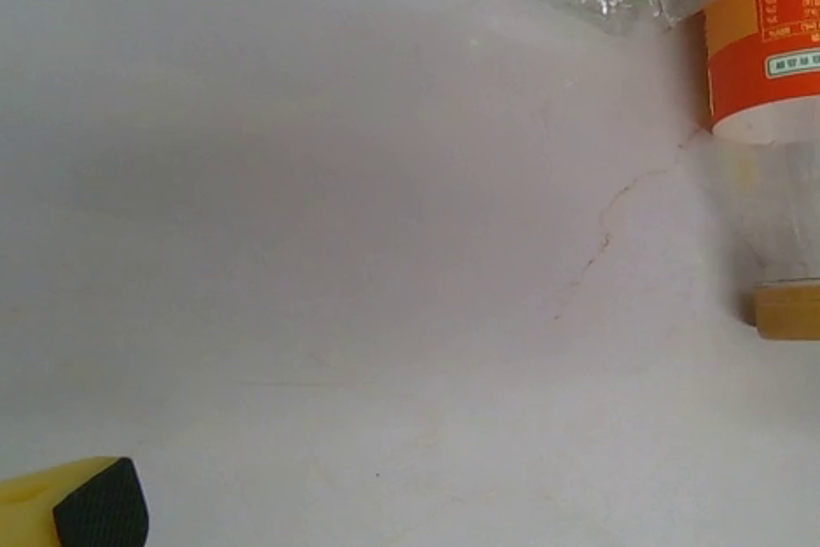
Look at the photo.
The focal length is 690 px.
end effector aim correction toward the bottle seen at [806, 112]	Right 10 centimetres, up 2 centimetres
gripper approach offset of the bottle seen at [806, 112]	13 centimetres
